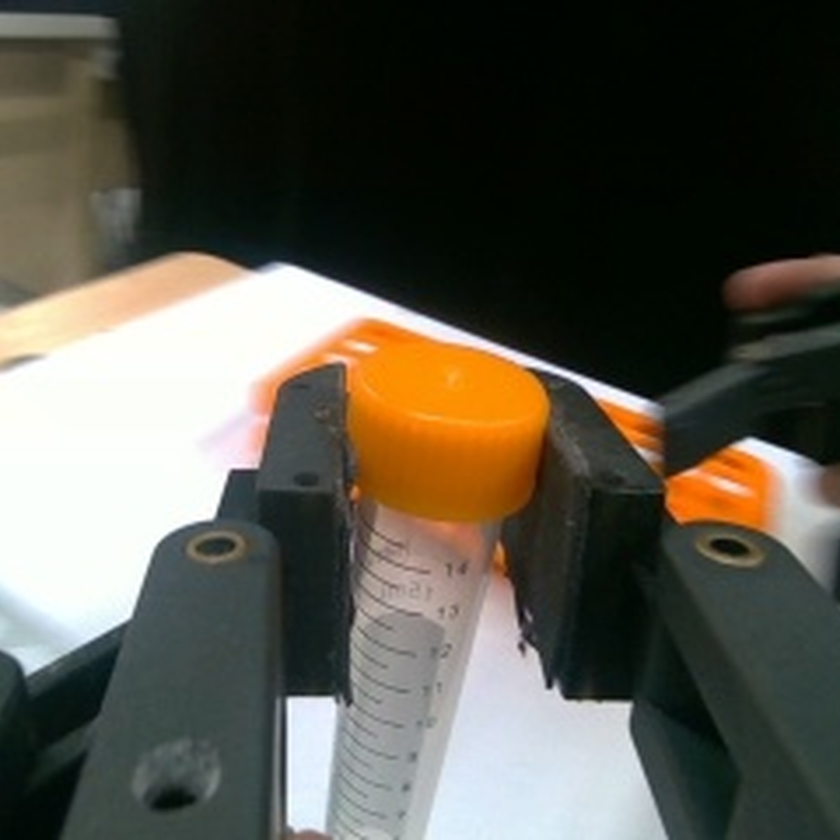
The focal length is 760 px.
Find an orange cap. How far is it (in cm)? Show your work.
Position in the image: (449, 425)
Edges: (349, 412), (541, 453)
Apparent span = √((541 - 349)² + (453 - 412)²) = 196 px
Physical span ≈ 2.4 cm
Depth = focal length · physical span / apparent span = 760 · 2.4 / 196 = 9.3 cm
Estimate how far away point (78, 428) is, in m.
0.41
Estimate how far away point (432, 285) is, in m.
1.30
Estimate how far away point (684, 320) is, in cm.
106.2
